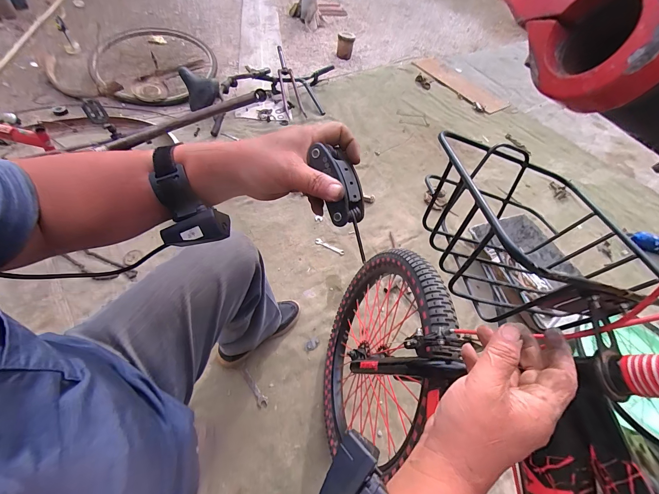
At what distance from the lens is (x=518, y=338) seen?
0.790 ft

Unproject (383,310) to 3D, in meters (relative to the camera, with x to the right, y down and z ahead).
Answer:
(0.190, 0.225, 1.036)

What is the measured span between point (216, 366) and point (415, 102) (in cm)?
168.2

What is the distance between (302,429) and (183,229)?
27.39 inches

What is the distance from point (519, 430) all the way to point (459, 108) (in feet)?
6.286

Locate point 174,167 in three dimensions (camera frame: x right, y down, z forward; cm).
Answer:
(-15.5, -8.0, 29.5)

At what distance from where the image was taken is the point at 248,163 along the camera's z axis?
11.27 inches

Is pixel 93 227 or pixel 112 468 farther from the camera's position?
pixel 93 227

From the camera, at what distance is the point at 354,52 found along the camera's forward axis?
1.866m

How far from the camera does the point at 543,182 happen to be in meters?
1.438

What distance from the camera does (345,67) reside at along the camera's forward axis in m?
1.877

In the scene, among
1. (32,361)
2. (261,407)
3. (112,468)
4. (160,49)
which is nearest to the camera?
(32,361)

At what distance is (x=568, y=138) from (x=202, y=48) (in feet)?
7.448

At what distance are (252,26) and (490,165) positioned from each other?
1.875 meters

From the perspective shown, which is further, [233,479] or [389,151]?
[389,151]

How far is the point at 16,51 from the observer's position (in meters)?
1.546

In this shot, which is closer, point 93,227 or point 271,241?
point 93,227

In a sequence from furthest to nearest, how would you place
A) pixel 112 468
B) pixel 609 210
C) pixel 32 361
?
pixel 609 210
pixel 112 468
pixel 32 361

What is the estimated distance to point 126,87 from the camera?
1.490 m

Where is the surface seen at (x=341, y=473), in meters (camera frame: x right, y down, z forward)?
(0.009, 0.174, 0.225)

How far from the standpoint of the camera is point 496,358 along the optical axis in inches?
9.06

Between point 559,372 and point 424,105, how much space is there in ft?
5.877

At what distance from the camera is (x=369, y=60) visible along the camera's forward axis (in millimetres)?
1900
